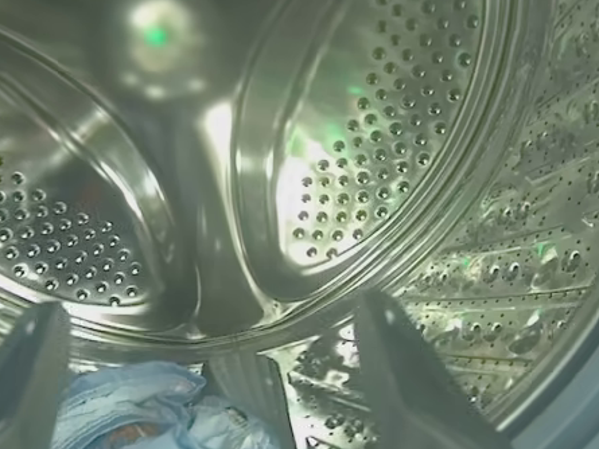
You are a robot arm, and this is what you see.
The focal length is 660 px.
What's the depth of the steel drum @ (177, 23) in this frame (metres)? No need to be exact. 0.44 metres
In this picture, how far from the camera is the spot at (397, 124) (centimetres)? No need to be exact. 53 centimetres
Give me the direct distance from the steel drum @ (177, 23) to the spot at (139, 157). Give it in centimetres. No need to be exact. 10 centimetres
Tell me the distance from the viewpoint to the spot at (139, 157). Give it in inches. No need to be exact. 19 inches
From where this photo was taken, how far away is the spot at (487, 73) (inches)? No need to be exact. 20 inches
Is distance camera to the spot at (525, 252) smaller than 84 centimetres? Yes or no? yes
